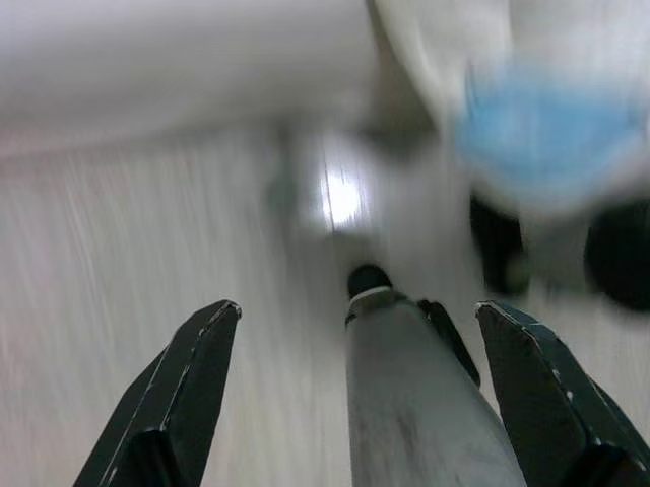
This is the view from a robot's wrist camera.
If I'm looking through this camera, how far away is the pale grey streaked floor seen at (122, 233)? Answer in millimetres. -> 608 mm
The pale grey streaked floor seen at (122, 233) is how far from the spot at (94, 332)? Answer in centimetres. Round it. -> 16 cm
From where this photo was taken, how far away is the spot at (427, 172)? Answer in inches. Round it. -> 23 in
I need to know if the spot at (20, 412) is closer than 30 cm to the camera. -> no
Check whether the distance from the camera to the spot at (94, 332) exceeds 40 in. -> no
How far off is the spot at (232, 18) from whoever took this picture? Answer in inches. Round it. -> 9 in
